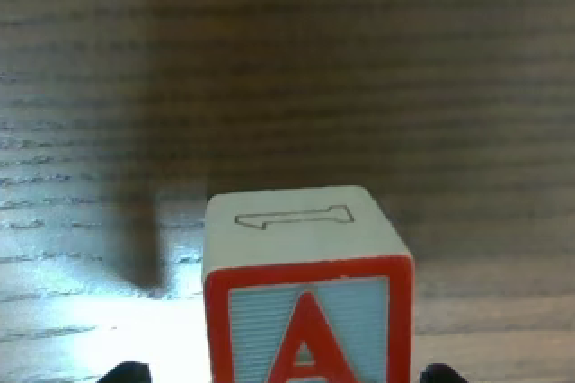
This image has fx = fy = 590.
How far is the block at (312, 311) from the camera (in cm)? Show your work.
Actual size ≈ 2.8 cm
Edges: (207, 318), (410, 306)
Apparent size = √((410 − 207)² + (318 − 306)²) = 203 px
Depth = focal length × actual size ÷ apparent size = 590 × 2.8 ÷ 203 = 8.1 cm
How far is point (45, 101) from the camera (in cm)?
9.8
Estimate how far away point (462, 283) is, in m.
0.12
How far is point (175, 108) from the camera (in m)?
0.10
